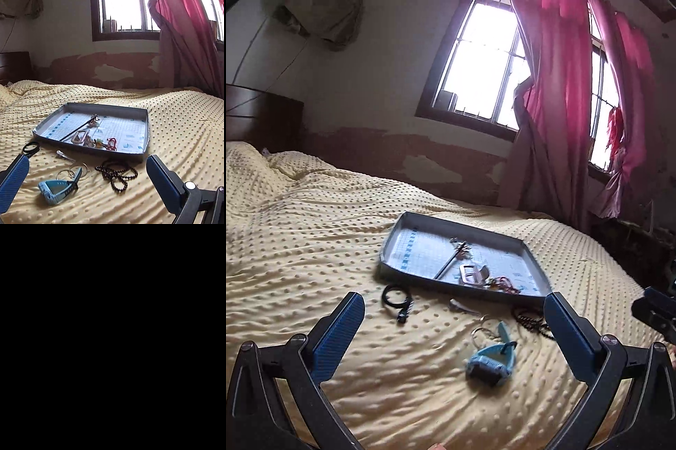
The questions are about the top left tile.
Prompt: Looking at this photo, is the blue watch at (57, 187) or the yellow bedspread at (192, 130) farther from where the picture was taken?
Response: The yellow bedspread.

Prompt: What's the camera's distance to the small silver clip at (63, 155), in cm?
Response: Roughly 33.1 centimeters.

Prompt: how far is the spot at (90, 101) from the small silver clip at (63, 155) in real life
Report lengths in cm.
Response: Roughly 45.2 centimeters.

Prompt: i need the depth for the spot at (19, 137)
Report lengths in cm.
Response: Roughly 38.2 centimeters.

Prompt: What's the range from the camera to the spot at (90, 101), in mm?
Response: Roughly 749 millimeters.

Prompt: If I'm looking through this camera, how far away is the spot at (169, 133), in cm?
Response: Roughly 42.6 centimeters.

